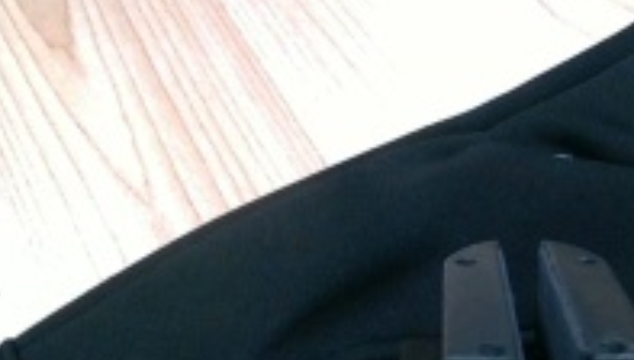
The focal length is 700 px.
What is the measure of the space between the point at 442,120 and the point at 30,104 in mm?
98

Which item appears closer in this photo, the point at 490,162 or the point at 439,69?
the point at 490,162

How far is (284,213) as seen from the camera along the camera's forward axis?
128mm

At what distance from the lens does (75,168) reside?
17.1cm

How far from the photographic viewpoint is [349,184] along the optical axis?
129 millimetres

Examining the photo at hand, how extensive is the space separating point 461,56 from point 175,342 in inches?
3.87

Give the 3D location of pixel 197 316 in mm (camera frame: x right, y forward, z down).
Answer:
(-19, 117, 22)

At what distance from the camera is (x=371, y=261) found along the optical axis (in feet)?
0.39

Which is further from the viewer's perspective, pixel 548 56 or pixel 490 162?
pixel 548 56

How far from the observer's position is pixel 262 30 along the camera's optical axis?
18.6 cm

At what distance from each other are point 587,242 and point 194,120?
0.319ft

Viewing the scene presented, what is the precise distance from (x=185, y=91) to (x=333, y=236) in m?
0.07

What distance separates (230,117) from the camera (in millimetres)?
173

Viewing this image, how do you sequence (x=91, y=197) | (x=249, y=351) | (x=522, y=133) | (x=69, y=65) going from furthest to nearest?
1. (x=69, y=65)
2. (x=91, y=197)
3. (x=522, y=133)
4. (x=249, y=351)

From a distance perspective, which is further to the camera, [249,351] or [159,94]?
[159,94]

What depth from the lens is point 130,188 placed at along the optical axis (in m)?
0.17

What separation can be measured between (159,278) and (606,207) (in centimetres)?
7.9

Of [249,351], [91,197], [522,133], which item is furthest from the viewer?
[91,197]

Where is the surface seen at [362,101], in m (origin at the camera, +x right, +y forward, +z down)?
(0.011, 0.169, -0.018)

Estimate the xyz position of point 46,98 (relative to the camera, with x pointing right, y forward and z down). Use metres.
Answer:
(-0.062, 0.184, -0.019)

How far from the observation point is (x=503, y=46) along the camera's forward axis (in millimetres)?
171

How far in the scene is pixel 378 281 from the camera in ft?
0.39

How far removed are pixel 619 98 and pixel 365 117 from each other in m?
0.06
